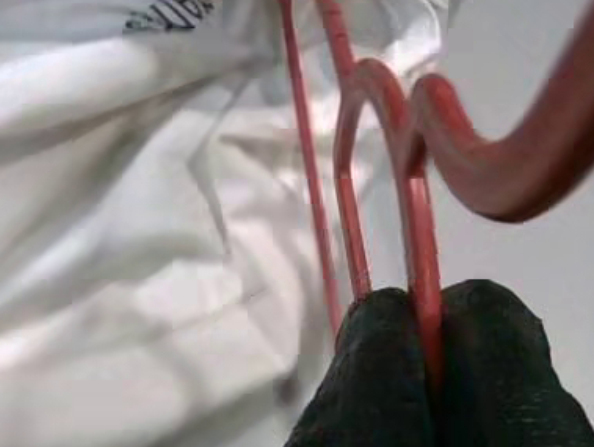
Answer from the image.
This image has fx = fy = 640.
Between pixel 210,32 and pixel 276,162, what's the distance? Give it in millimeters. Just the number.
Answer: 56
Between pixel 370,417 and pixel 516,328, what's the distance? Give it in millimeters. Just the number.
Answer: 23
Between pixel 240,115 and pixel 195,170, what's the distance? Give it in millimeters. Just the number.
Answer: 32
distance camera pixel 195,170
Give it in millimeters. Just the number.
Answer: 222
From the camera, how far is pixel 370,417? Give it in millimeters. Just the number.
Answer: 63
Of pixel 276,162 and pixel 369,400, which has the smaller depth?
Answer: pixel 369,400
